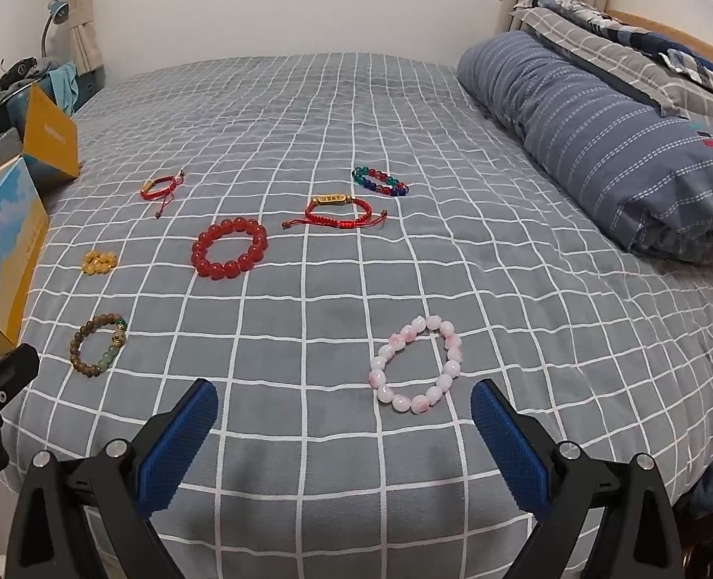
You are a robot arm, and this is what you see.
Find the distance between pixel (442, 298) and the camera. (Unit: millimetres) Roughly 252 millimetres.
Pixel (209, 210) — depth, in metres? Roughly 0.304 metres.
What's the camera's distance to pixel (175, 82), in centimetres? Roughly 75.4 centimetres.
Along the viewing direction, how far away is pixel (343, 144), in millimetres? Roughly 463 millimetres.
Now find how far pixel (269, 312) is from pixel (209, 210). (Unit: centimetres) Roughly 15.6 centimetres.
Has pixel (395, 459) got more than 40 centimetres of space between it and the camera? No.
